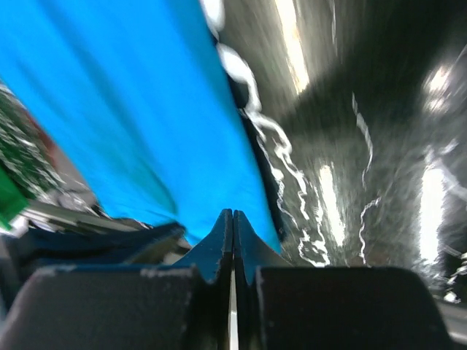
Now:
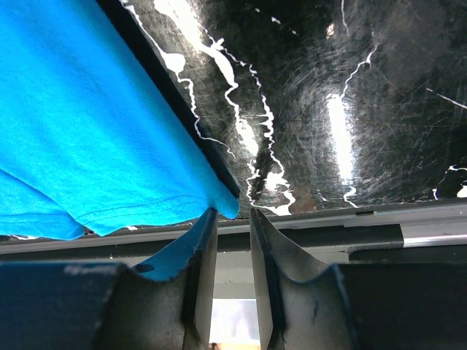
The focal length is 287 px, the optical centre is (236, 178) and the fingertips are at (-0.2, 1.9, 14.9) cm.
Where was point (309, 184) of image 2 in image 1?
[339, 255]
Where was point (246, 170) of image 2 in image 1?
[301, 233]
